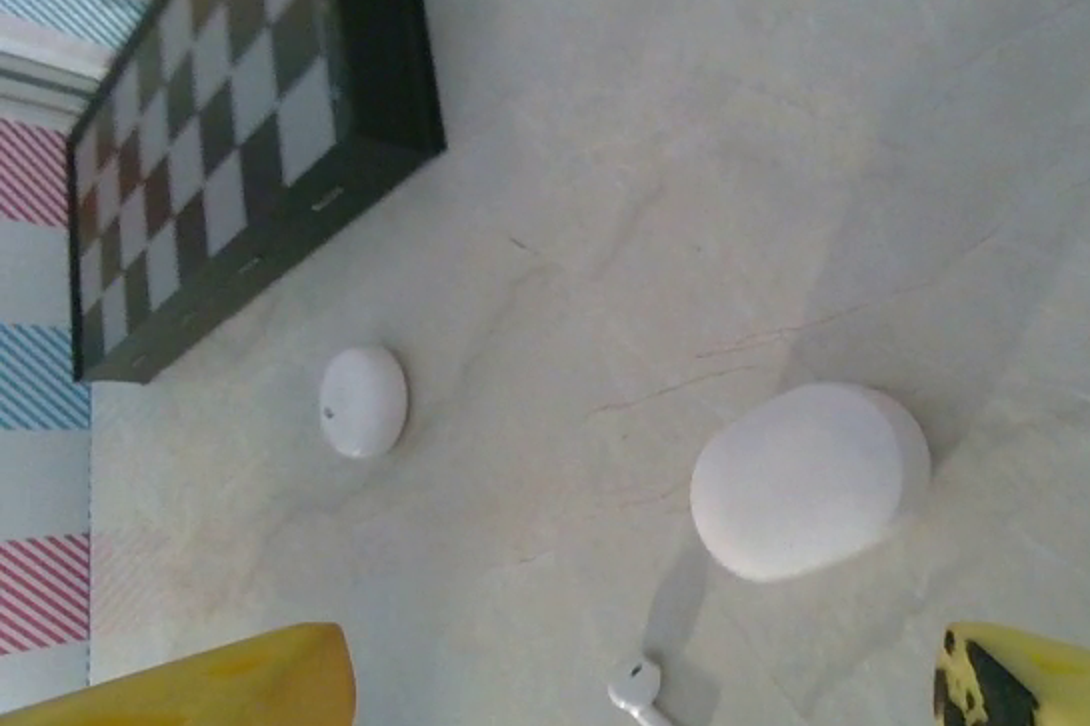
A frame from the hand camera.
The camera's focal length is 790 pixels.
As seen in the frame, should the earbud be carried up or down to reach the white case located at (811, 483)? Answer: up
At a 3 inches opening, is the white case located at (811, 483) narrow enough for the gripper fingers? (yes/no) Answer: yes
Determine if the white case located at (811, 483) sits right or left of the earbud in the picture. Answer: right
